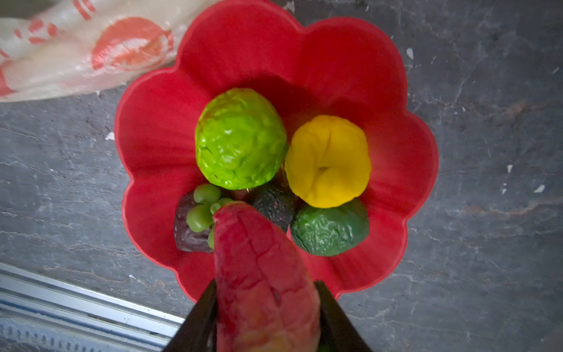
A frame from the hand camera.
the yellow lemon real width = 58 millimetres
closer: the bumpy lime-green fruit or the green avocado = The bumpy lime-green fruit
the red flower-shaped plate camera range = 143 millimetres
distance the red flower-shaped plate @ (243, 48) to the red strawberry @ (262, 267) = 139 millimetres
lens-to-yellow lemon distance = 134 millimetres
